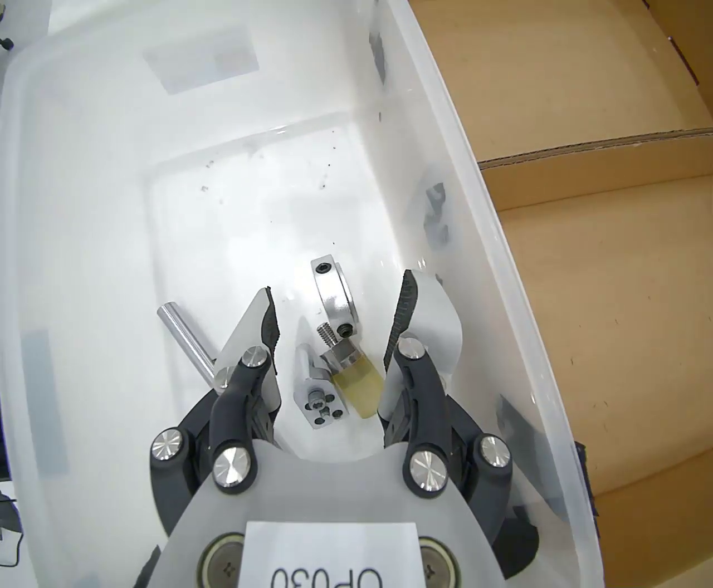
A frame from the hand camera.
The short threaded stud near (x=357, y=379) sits 17 cm from the camera.
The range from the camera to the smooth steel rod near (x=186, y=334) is 18 cm.
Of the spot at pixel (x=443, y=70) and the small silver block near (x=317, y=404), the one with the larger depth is the spot at pixel (x=443, y=70).
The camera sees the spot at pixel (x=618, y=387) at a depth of 17 cm.
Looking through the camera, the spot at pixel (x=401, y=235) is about 19 cm away.
